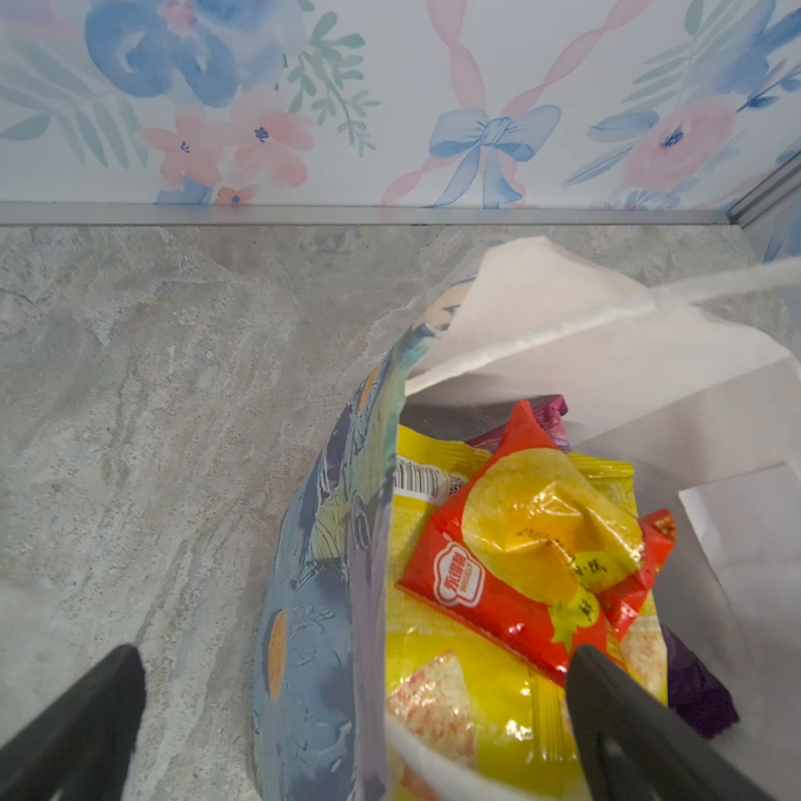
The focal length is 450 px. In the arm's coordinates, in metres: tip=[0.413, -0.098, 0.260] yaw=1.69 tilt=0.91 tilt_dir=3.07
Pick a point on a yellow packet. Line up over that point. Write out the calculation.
Yellow packet: at (479, 708)
Going straight down, the gripper lands at: (303, 651)
Gap right in the picture ≈ 0.052 m
Gap up in the picture ≈ -0.015 m
Picture right, in the arm's axes = (cos(yaw), sin(yaw)) = (cos(1.69), sin(1.69)) = (-0.119, 0.993)
Picture up, in the arm's axes = (-sin(yaw), cos(yaw)) = (-0.993, -0.119)
Move = gap right × picture right + gap up × picture up = 0.052 × (-0.119, 0.993) + (-0.015) × (-0.993, -0.119) = (0.009, 0.053) m
New position = tip + move = (0.413, -0.098) + (0.009, 0.053) = (0.422, -0.045) m
Distance to move = √(0.009² + 0.053²) = 0.054 m
Lined up before moving (within 0.02 m)? 0.054 ≥ 0.02, so no
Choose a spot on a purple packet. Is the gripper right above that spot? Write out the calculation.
Purple packet: at (696, 693)
Going straight down, the gripper lands at: (303, 651)
Gap right in the picture ≈ 0.164 m
Gap up in the picture ≈ -0.017 m
Picture right, in the arm's axes = (cos(yaw), sin(yaw)) = (cos(1.69), sin(1.69)) = (-0.119, 0.993)
Picture up, in the arm's axes = (-sin(yaw), cos(yaw)) = (-0.993, -0.119)
Move = gap right × picture right + gap up × picture up = 0.164 × (-0.119, 0.993) + (-0.017) × (-0.993, -0.119) = (-0.003, 0.165) m
New position = tip + move = (0.413, -0.098) + (-0.003, 0.165) = (0.410, 0.067) m
Distance to move = √((-0.003)² + 0.165²) = 0.165 m
Lined up (within 0.02 m)? 0.165 ≥ 0.02, so no
